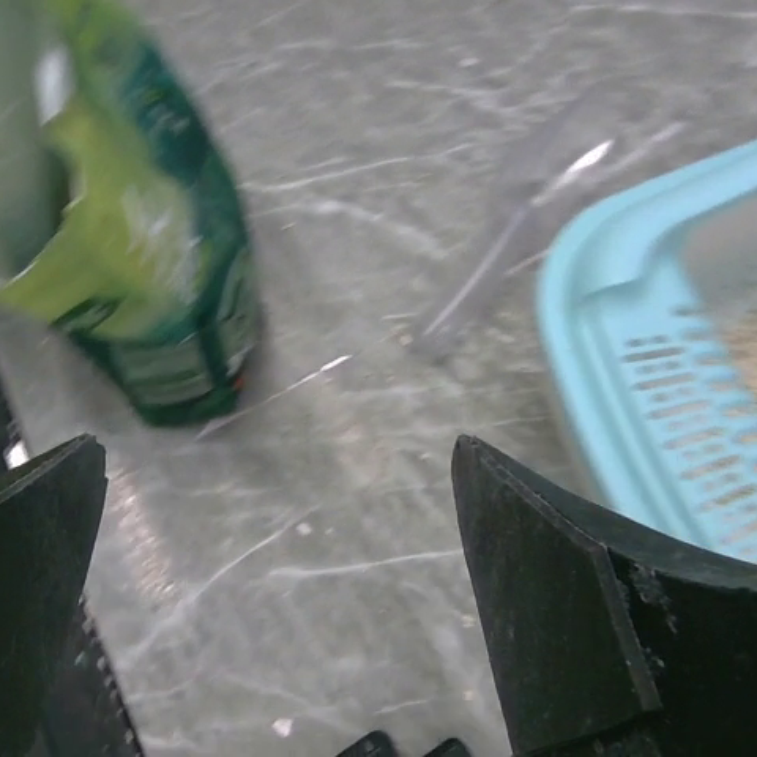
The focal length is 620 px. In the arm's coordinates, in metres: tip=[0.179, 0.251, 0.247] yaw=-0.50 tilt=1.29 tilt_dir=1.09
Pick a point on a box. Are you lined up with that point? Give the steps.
Box: pixel (642, 331)
Going straight down, the gripper lands at: (320, 567)
Offset right in the image: about 0.161 m
Offset up in the image: about 0.096 m
Image right, in the arm's axes = (cos(yaw), sin(yaw)) = (cos(-0.50), sin(-0.50)) = (0.878, -0.479)
Image up, in the arm's axes = (-sin(yaw), cos(yaw)) = (0.479, 0.878)
Move = offset right * image right + offset up * image up = 0.161 * (0.878, -0.479) + 0.096 * (0.479, 0.878) = (0.187, 0.007) m
Goal = tip + move = (0.179, 0.251) + (0.187, 0.007) = (0.366, 0.258) m
Length of the move = sqrt(0.187^2 + 0.007^2) = 0.187 m
Lined up (within 0.02 m)? 0.187 >= 0.02, so no
